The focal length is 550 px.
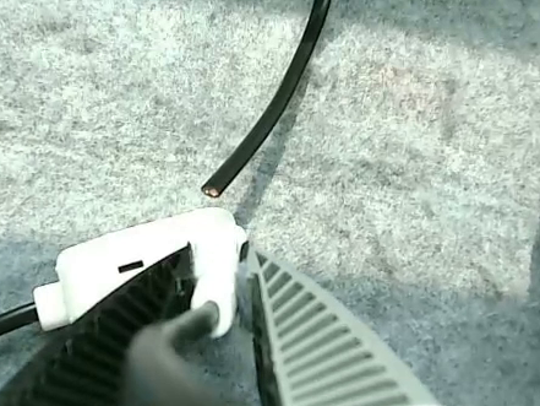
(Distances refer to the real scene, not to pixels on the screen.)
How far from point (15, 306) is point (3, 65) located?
6.9 centimetres

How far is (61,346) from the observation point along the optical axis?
0.091m

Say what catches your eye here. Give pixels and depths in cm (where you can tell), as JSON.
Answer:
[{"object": "white plug", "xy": [141, 259]}, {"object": "grey desk", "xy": [26, 74], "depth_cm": 15.5}]

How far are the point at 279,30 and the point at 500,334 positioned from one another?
126 millimetres

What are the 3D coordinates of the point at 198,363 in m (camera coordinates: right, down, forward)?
(-0.022, 0.049, 0.169)

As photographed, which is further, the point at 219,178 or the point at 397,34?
the point at 397,34

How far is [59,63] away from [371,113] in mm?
99

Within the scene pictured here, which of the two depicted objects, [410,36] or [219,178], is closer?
[219,178]

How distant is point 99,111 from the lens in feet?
0.526

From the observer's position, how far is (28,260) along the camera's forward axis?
15.6 cm

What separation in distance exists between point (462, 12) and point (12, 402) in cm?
17.9

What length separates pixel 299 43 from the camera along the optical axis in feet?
0.579

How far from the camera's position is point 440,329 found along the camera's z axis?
19.0 cm

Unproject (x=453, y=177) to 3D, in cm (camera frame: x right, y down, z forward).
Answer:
(6.2, -0.9, 19.1)

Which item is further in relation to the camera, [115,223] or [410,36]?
[410,36]

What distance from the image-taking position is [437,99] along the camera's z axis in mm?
189

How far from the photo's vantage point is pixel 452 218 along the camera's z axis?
191 millimetres

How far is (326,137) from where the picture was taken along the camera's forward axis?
179 mm
